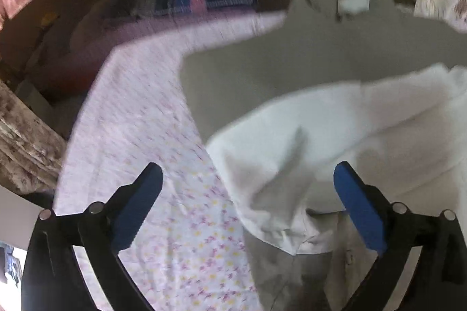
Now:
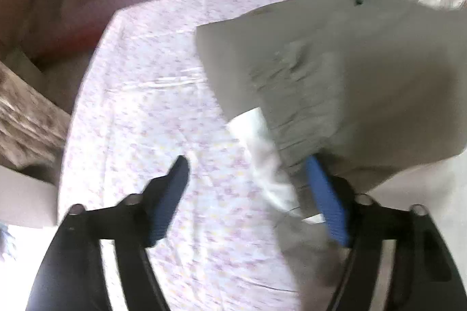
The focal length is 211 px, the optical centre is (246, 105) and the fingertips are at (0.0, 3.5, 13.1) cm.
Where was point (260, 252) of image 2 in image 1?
[233, 283]
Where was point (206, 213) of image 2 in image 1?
[181, 241]
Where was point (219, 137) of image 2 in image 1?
[196, 166]
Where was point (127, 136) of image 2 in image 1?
[113, 164]
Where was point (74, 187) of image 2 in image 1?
[66, 209]
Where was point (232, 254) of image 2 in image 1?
[204, 283]
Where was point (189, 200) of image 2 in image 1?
[164, 227]
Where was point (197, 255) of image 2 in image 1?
[170, 281]
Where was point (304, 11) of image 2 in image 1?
[282, 34]
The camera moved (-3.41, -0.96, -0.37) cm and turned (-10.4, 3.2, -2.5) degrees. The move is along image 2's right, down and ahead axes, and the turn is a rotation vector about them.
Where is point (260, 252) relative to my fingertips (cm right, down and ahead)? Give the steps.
Same point in image 1: (233, 283)
Lens distortion: too large to triangulate
Depth ≈ 14.6 cm
Right of the camera ≈ 1.2 cm
Down from the camera ≈ 12.4 cm
From the fingertips = (right, down, depth) - fingertips = (1.2, 12.4, 14.6) - (0.0, 3.5, 13.1) = (1.2, 8.9, 1.5) cm
If I closed now, would that point be between the fingertips? no
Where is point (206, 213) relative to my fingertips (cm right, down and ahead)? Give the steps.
Same point in image 1: (181, 241)
Lens distortion: too large to triangulate
Depth ≈ 16.4 cm
Right of the camera ≈ -3.5 cm
Down from the camera ≈ 9.4 cm
From the fingertips = (right, down, depth) - fingertips = (-3.5, 9.4, 16.4) - (0.0, 3.5, 13.1) = (-3.5, 5.9, 3.3) cm
If I closed now, would that point be between the fingertips? no
